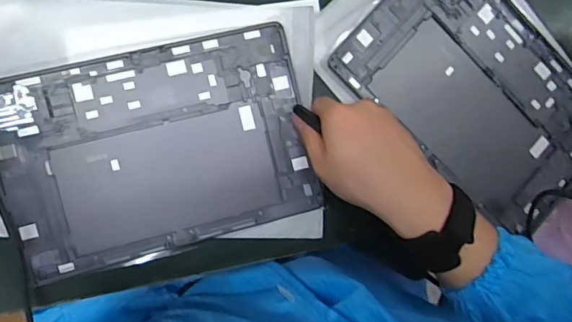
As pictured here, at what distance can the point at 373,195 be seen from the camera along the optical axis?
1.224 ft

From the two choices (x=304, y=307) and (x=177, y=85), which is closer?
(x=304, y=307)

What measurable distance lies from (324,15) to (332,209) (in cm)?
17.3

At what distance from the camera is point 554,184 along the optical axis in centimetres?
48.3

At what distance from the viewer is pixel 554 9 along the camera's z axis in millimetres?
494

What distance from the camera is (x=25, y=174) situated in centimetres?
40.1

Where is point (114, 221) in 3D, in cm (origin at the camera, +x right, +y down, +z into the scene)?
(-14.5, 5.0, 41.9)

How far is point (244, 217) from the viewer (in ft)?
1.430

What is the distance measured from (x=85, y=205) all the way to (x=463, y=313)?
12.30 inches

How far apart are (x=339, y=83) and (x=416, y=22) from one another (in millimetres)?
95

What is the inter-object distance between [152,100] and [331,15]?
175 mm

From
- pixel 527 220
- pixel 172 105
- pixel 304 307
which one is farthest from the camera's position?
pixel 527 220

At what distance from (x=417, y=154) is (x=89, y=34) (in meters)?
0.282

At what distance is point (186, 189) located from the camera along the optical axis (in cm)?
42.9

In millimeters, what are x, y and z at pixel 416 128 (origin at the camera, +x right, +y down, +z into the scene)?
(119, -30, 459)

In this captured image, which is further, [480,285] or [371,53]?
[371,53]

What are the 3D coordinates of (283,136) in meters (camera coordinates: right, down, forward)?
(-0.002, -0.022, 0.441)

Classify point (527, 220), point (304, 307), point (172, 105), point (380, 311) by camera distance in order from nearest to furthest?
point (380, 311), point (304, 307), point (172, 105), point (527, 220)

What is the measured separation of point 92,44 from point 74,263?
0.182 metres

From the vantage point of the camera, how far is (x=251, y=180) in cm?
43.9

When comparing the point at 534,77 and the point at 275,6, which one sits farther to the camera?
the point at 534,77

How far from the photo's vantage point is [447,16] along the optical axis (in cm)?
46.1

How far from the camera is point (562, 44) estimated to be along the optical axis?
493 millimetres
